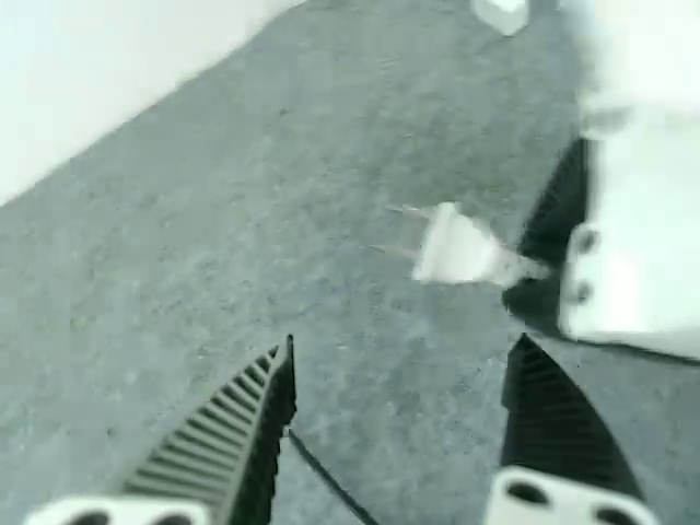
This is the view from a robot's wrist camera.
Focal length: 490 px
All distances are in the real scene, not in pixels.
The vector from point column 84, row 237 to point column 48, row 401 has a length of 12 cm.
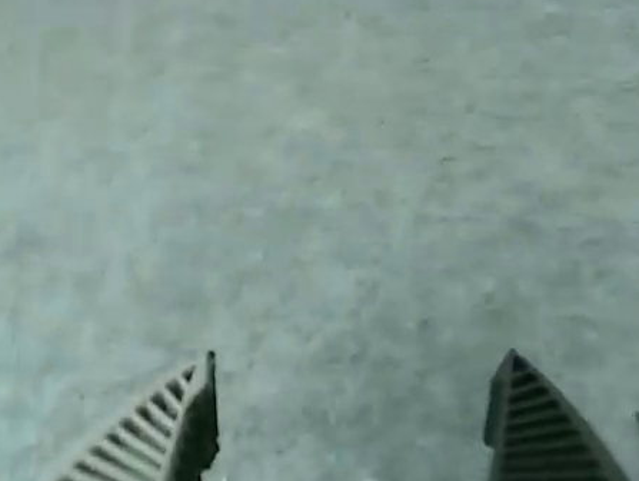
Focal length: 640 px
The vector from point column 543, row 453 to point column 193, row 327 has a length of 20 cm.
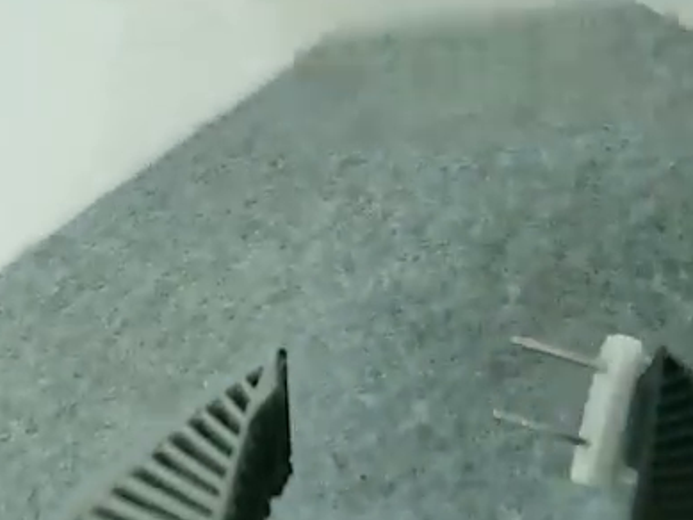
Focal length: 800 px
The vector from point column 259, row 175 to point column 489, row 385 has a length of 18 cm.
